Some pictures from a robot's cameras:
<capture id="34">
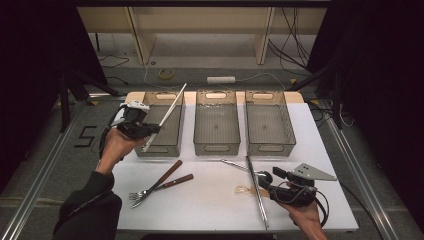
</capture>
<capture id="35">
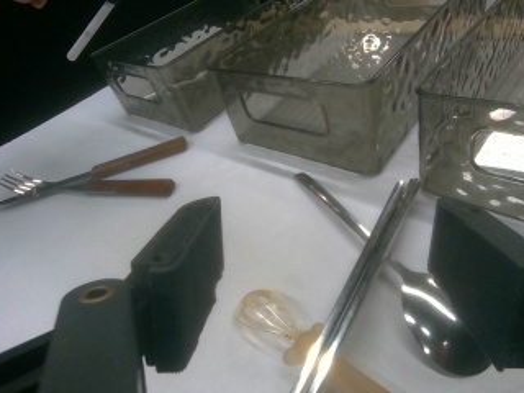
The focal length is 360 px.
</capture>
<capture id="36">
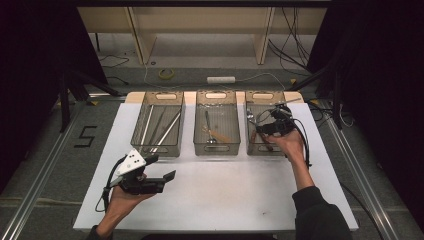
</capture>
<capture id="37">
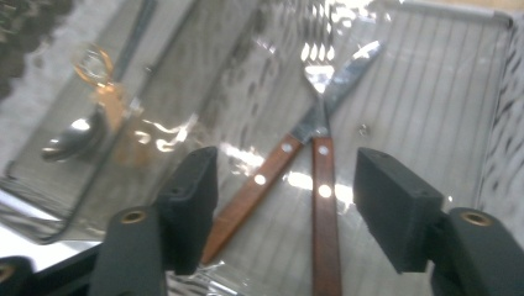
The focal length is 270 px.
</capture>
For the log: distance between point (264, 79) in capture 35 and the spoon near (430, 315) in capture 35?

7.5 inches

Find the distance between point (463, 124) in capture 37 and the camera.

7.1 inches

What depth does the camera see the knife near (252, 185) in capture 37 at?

6.8 inches

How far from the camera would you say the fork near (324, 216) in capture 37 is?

6.3 inches

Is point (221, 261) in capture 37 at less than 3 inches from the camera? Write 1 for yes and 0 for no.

0

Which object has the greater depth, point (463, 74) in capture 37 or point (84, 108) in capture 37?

point (84, 108) in capture 37

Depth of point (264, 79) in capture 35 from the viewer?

10.3 inches

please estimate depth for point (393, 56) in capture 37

8.1 inches

